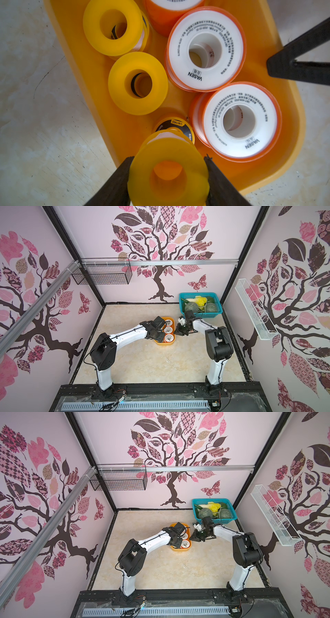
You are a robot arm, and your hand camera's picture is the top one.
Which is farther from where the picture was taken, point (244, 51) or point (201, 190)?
point (244, 51)

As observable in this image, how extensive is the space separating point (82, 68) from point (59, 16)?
4.1 centimetres

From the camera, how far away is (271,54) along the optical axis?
0.10m

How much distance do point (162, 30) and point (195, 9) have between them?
4.7cm

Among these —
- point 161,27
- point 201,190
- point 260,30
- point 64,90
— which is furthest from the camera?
point 64,90

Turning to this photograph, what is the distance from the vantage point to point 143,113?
111 millimetres

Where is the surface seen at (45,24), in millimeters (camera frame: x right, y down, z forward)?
(-160, -93, 152)

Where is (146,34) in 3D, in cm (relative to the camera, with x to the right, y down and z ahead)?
(-2.2, -6.8, 12.9)

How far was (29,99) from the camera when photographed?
0.16 meters

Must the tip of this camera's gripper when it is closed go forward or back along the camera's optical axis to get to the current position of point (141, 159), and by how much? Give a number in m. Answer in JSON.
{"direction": "back", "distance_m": 0.021}

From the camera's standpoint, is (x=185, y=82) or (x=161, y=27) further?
(x=161, y=27)

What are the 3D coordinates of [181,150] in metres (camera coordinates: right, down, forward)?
(0.010, 0.030, 0.074)

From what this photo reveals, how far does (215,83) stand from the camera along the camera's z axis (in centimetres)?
10.4

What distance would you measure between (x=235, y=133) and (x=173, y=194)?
8.0 cm

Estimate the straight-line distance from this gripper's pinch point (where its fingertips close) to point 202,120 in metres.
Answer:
0.05

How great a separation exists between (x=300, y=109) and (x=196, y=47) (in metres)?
0.11

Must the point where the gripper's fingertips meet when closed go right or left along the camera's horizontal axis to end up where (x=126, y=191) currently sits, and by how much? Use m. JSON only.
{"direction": "left", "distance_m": 0.026}

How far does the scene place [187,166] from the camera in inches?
2.93

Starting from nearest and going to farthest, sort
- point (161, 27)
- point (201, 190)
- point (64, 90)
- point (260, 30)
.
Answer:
point (201, 190) < point (260, 30) < point (161, 27) < point (64, 90)

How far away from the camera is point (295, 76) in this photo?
0.09 meters

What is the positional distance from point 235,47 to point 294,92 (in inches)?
2.39

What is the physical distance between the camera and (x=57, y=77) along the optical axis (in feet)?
0.51

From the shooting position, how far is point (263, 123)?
0.348 ft

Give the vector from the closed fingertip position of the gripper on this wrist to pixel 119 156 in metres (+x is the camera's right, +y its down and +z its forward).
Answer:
(-0.040, -0.005, 0.003)

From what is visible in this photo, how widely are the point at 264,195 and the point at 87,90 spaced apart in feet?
0.84

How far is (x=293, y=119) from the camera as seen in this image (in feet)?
0.33

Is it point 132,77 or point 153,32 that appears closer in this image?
point 132,77
